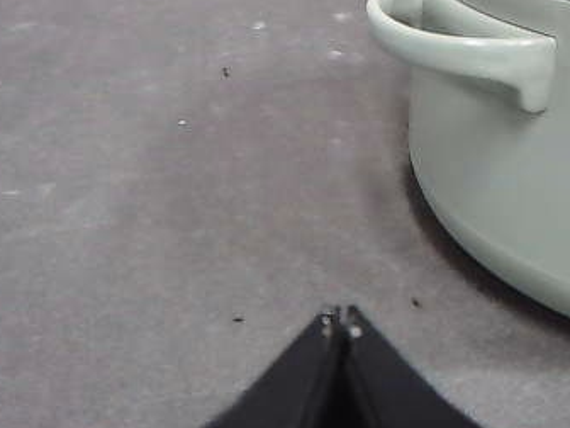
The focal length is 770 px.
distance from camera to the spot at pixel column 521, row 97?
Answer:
Roughly 23.5 cm.
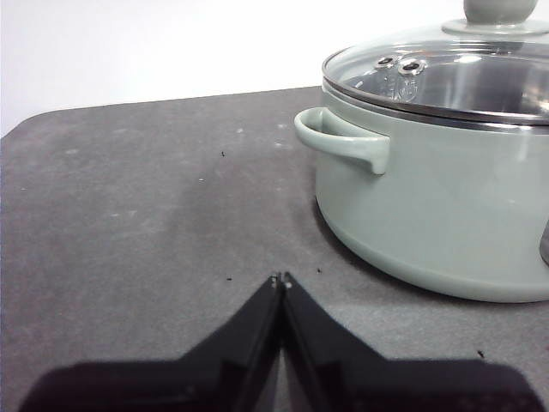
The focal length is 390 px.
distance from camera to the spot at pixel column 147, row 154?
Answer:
Roughly 52.3 cm.
